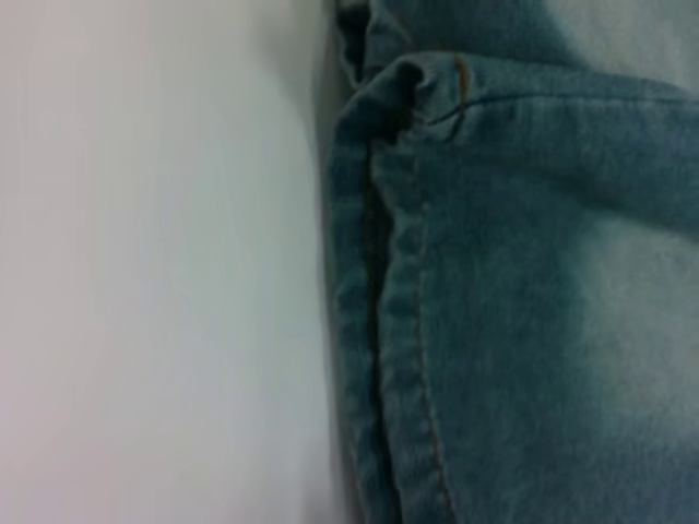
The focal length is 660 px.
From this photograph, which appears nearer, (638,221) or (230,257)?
(230,257)

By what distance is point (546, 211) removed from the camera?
21.4 cm

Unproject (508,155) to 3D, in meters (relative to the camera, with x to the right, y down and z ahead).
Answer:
(0.048, -0.032, 0.193)

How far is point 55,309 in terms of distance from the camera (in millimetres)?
132

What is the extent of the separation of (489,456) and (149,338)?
0.366 ft

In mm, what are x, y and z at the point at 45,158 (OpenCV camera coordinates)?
(-59, -21, 133)

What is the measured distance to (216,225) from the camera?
0.508 feet

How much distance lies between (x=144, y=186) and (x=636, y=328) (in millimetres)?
190

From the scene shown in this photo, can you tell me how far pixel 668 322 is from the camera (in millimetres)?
264

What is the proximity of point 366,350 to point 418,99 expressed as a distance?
67mm

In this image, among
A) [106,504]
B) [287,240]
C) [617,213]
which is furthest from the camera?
[617,213]

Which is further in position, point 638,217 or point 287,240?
point 638,217

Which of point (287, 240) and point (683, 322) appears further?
point (683, 322)

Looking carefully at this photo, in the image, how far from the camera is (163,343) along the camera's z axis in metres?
0.145

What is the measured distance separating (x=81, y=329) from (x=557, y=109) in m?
0.137

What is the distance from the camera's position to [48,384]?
0.131m

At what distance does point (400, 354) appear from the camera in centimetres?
18.5

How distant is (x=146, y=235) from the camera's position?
14.4 centimetres

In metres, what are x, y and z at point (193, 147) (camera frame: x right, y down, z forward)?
(-0.034, -0.027, 0.152)

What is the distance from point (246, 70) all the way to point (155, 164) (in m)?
0.034

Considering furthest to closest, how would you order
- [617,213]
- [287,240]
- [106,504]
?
[617,213] → [287,240] → [106,504]

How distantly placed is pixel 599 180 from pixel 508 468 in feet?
0.310

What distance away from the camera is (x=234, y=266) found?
15.7cm
